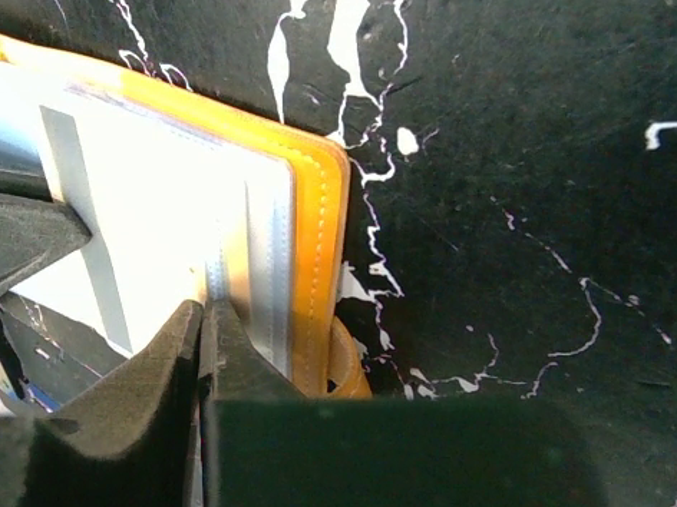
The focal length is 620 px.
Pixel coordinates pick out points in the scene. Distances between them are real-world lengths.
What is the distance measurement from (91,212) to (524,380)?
110 millimetres

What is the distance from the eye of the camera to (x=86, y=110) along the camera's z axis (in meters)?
0.134

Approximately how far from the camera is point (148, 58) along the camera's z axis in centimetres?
12.7

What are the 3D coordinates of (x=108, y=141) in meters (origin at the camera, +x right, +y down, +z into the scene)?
(-0.053, -0.026, 0.136)

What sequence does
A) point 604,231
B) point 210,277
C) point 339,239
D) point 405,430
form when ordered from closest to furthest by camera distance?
point 405,430 < point 604,231 < point 339,239 < point 210,277

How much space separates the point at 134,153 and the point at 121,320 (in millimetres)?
66

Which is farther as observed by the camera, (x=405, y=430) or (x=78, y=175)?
(x=78, y=175)

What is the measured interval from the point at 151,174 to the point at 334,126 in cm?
4.8

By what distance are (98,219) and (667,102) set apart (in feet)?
0.416

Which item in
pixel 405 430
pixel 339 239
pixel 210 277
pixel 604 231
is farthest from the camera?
pixel 210 277

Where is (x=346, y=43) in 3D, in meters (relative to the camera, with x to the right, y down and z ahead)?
(0.001, -0.034, 0.100)

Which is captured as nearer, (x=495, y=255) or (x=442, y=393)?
(x=495, y=255)

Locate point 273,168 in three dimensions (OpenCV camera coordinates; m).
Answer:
(-0.013, -0.016, 0.117)

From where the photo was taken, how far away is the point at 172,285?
15.6 cm

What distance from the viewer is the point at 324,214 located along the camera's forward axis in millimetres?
120

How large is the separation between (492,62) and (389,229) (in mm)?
37

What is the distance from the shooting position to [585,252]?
9.8 centimetres

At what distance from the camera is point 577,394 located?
4.48 inches

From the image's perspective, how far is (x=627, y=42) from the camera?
0.080 meters

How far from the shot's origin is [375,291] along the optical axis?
0.128m

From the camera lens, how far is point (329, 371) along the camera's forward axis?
145 millimetres

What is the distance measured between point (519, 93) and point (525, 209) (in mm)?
18
